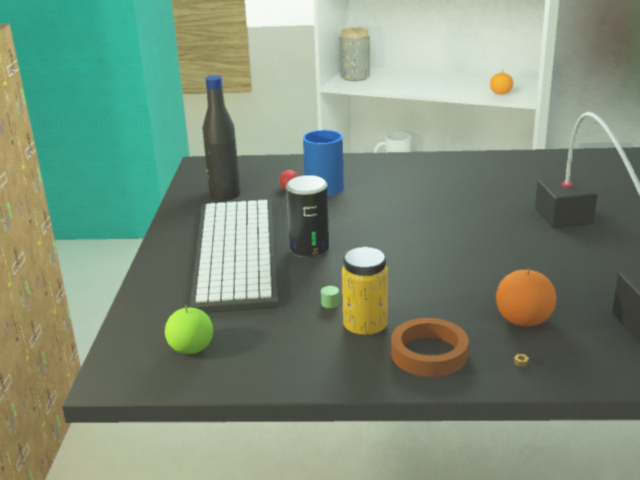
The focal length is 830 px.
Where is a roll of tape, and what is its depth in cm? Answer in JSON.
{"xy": [425, 361], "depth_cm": 105.9}
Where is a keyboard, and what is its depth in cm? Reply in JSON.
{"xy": [235, 258], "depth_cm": 134.1}
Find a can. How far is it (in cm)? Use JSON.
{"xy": [308, 216], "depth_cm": 132.2}
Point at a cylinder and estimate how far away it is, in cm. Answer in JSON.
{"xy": [330, 297], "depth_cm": 121.6}
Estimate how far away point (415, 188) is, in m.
1.593
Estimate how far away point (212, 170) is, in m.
1.549
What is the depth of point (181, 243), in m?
1.425
